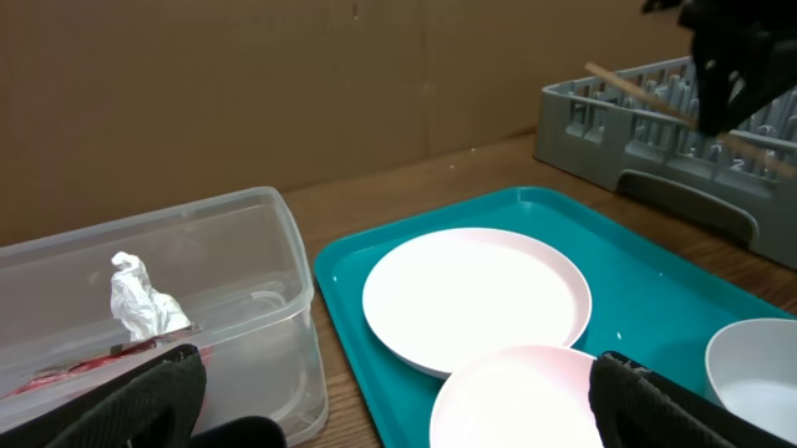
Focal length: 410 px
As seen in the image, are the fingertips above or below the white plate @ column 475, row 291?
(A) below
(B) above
A
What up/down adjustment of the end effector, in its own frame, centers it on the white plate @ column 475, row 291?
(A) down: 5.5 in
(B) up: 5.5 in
A
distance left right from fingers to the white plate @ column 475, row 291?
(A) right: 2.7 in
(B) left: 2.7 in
A
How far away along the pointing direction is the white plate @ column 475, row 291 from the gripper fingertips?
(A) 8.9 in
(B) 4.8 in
A
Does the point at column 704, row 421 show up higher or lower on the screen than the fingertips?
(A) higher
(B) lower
B
